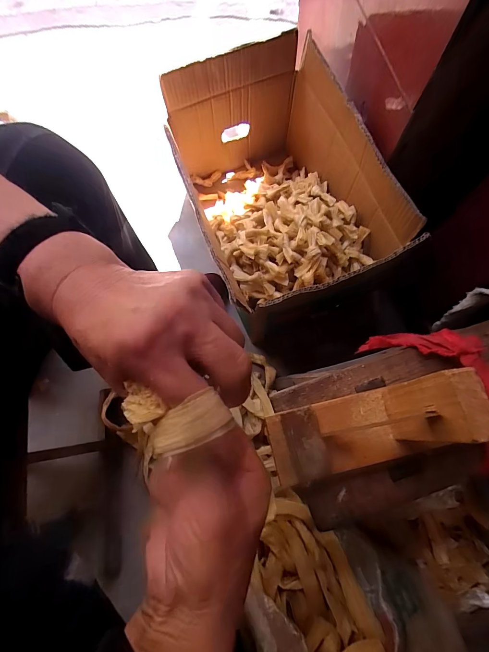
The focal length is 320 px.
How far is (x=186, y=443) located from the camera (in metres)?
0.154

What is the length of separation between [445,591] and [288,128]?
89.8 cm

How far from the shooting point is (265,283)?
540 mm

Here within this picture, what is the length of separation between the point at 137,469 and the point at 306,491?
45.9 cm

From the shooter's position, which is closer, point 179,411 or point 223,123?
point 179,411

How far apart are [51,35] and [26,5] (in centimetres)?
20.3

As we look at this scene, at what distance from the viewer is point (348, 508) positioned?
27.9cm

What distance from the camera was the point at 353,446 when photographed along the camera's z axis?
0.893ft

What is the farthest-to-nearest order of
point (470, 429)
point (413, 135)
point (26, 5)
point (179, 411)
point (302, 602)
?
point (26, 5), point (413, 135), point (302, 602), point (470, 429), point (179, 411)

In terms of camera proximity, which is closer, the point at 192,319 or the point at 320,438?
the point at 192,319

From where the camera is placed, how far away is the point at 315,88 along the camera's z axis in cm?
60.5

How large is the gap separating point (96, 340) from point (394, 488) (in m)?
0.279

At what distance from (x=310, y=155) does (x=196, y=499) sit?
0.771 metres

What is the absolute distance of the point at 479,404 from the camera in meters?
0.183

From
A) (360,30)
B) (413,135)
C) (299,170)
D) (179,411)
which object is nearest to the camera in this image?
(179,411)

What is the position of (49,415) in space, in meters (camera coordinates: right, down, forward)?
(-0.414, 0.189, 0.671)

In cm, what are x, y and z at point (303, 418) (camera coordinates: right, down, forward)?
(5.0, 7.9, 26.9)

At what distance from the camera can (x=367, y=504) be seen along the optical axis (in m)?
0.281

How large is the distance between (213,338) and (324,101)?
0.645 m

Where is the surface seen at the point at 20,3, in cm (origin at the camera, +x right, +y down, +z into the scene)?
(-87.6, -126.6, 124.0)

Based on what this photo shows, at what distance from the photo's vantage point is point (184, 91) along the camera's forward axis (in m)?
0.570

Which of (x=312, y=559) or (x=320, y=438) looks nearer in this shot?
(x=320, y=438)

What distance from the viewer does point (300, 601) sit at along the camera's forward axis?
410mm
